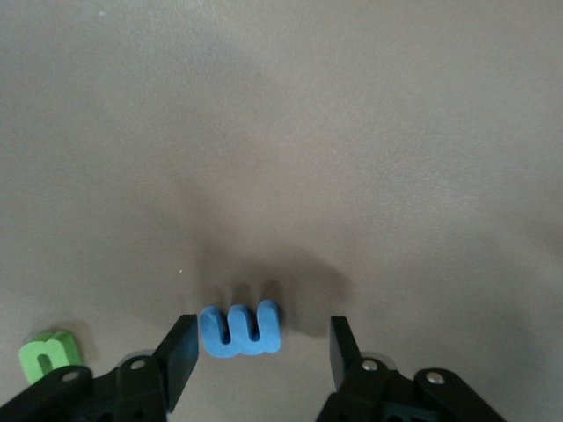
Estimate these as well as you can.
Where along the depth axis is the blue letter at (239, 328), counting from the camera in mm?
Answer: 157 mm
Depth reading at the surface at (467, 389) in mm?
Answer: 99 mm
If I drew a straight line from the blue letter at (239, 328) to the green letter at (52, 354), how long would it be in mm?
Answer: 92 mm
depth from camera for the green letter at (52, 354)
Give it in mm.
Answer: 162 mm
